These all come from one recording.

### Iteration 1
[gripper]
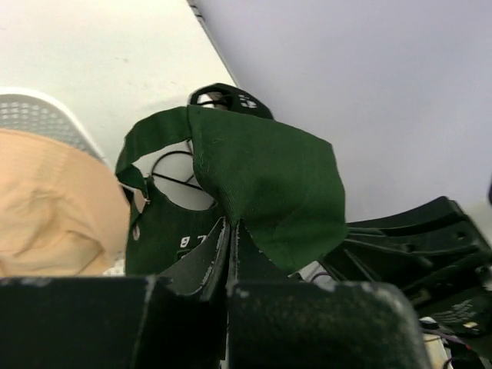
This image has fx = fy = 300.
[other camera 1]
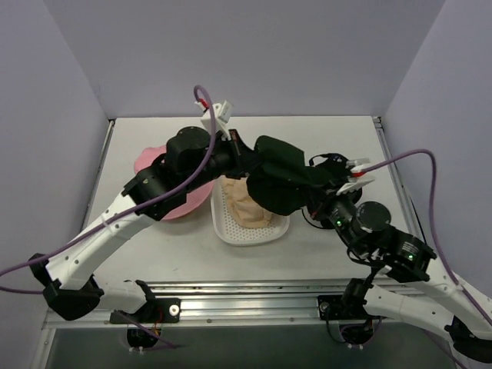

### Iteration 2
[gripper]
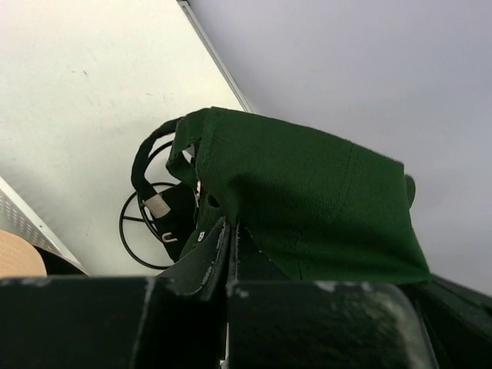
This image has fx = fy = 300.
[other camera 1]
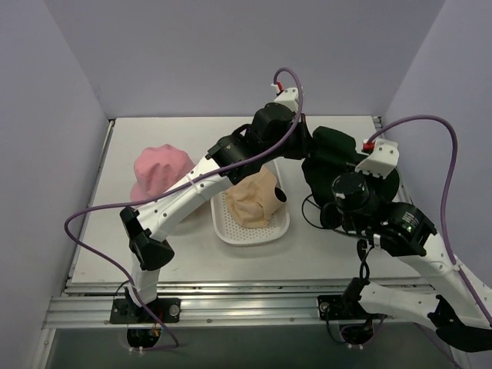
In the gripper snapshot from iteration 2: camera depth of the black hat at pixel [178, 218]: 287 mm
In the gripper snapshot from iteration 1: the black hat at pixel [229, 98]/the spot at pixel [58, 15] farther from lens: the spot at pixel [58, 15]
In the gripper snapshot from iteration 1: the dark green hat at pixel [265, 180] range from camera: 164 mm
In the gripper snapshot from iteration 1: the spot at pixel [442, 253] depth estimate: 204 mm
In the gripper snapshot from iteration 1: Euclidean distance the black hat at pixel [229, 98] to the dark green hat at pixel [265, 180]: 275 mm
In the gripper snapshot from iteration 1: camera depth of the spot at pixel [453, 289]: 213 mm
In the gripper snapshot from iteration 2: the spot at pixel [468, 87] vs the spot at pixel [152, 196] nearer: the spot at pixel [152, 196]
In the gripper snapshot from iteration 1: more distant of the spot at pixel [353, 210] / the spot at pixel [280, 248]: the spot at pixel [353, 210]
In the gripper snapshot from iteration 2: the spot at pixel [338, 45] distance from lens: 512 mm
